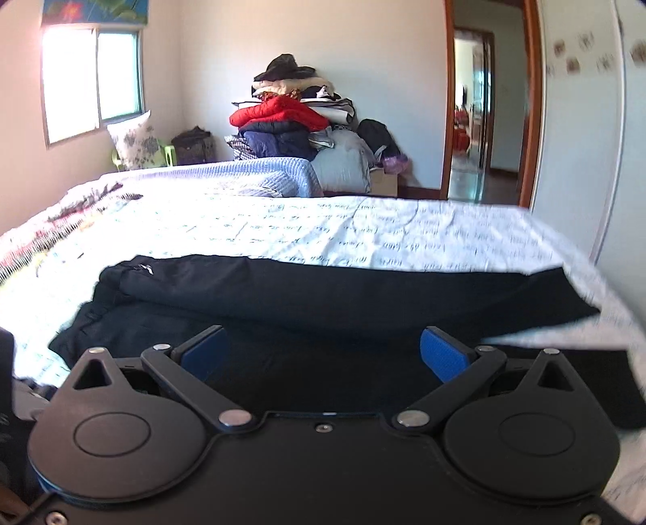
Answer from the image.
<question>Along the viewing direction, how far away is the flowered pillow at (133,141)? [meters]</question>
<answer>1.97</answer>
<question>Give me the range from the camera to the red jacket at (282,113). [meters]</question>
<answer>1.82</answer>
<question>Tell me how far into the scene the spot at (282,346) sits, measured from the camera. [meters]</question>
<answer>0.32</answer>
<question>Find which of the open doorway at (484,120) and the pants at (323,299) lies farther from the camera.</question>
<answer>open doorway</answer>
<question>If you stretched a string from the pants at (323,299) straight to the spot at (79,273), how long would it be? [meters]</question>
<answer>0.53</answer>
